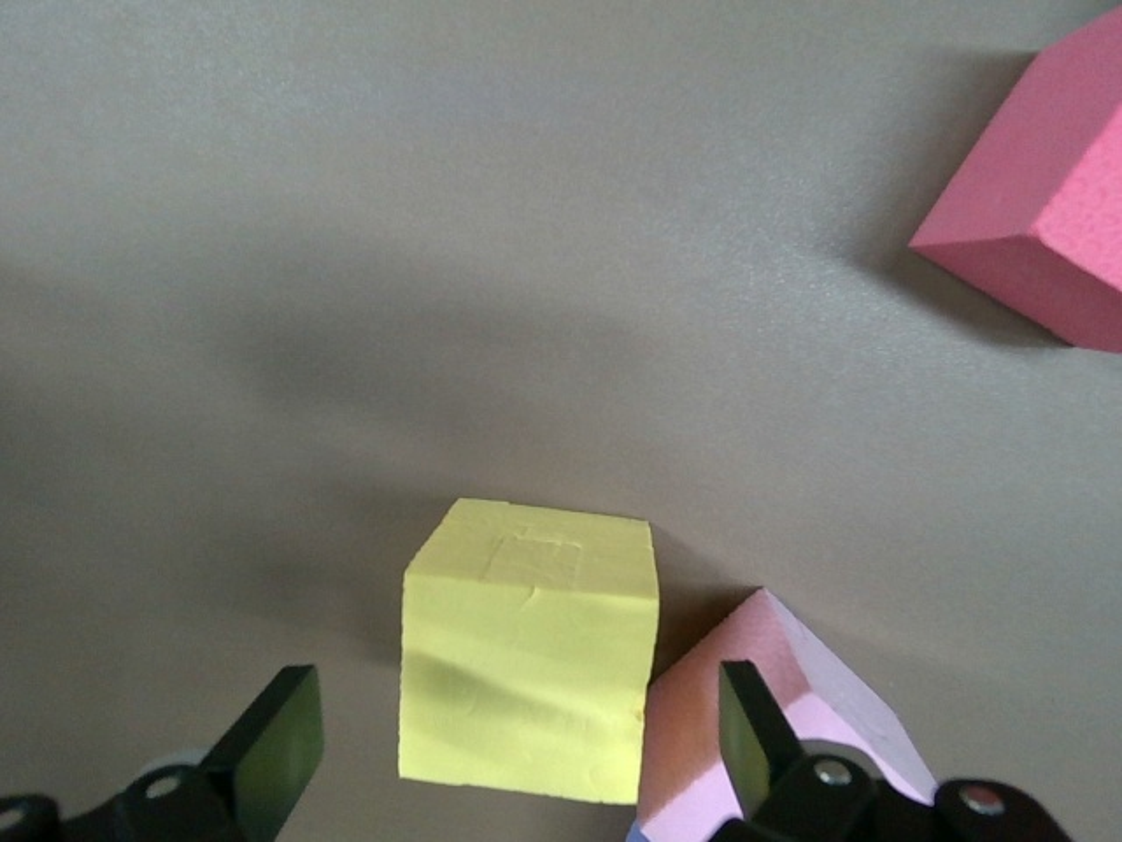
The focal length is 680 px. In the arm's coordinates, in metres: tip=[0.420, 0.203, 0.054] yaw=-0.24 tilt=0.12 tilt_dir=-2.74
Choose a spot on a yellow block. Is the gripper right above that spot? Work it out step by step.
Yellow block: pixel (526, 651)
Going straight down, the gripper lands at: (520, 670)
Offset right in the picture ≈ 0.002 m
Offset up in the picture ≈ 0.006 m
Picture right, in the arm's axes = (cos(yaw), sin(yaw)) = (cos(-0.24), sin(-0.24)) = (0.971, -0.238)
Picture up, in the arm's axes = (-sin(yaw), cos(yaw)) = (0.238, 0.971)
Move = offset right × picture right + offset up × picture up = 0.002 × (0.971, -0.238) + 0.006 × (0.238, 0.971) = (0.003, 0.005) m
New position = tip + move = (0.420, 0.203) + (0.003, 0.005) = (0.423, 0.208) m
Length of the move = √(0.003² + 0.005²) = 0.006 m
Lined up (within 0.02 m)? 0.006 < 0.02, so yes
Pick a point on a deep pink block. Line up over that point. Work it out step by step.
Deep pink block: pixel (1043, 178)
Going straight down, the gripper lands at: (520, 670)
Offset right in the picture ≈ 0.113 m
Offset up in the picture ≈ 0.112 m
Picture right, in the arm's axes = (cos(yaw), sin(yaw)) = (cos(-0.24), sin(-0.24)) = (0.971, -0.238)
Picture up, in the arm's axes = (-sin(yaw), cos(yaw)) = (0.238, 0.971)
Move = offset right × picture right + offset up × picture up = 0.113 × (0.971, -0.238) + 0.112 × (0.238, 0.971) = (0.136, 0.082) m
New position = tip + move = (0.420, 0.203) + (0.136, 0.082) = (0.556, 0.285) m
Length of the move = √(0.136² + 0.082²) = 0.159 m
Lined up already (within 0.02 m)? 0.159 ≥ 0.02, so no
